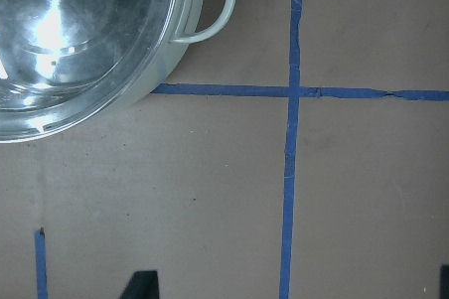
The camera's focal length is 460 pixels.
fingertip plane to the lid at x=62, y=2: 209 millimetres
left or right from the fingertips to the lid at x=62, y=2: left
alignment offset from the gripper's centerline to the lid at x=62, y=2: left: 167 millimetres, up: 119 millimetres
